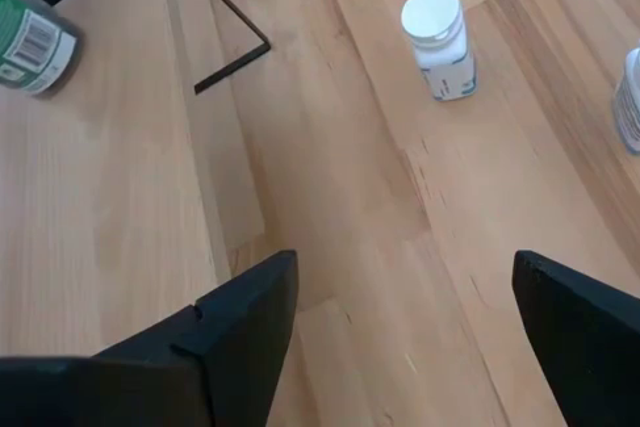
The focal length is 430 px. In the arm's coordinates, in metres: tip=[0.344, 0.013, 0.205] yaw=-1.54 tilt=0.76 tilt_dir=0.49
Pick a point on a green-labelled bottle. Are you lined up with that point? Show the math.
Green-labelled bottle: pixel (7, 33)
Going straight down, the gripper lands at: (503, 305)
Offset right in the image ≈ -0.262 m
Offset up in the image ≈ 0.159 m
Image right, in the arm's axes = (cos(yaw), sin(yaw)) = (cos(-1.54), sin(-1.54)) = (0.031, -1.000)
Image up, in the arm's axes = (-sin(yaw), cos(yaw)) = (1.000, 0.031)
Move = offset right * image right + offset up * image up = -0.262 * (0.031, -1.000) + 0.159 * (1.000, 0.031) = (0.151, 0.267) m
Goal = tip + move = (0.344, 0.013) + (0.151, 0.267) = (0.495, 0.280) m
Length of the move = sqrt(0.151^2 + 0.267^2) = 0.307 m
Lined up (within 0.02 m)? 0.307 >= 0.02, so no
